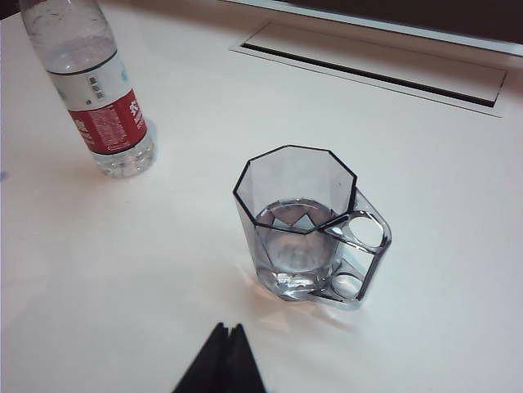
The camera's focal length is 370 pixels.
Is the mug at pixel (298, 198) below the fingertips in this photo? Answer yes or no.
No.
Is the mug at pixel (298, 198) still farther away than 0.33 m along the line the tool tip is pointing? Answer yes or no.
No
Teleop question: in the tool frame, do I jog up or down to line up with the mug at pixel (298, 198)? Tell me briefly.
Move down.
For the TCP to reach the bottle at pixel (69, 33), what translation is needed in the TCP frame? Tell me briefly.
Move 0.155 m left, 0.036 m up and 0.259 m forward.
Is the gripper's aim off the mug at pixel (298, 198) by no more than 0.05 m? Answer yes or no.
No
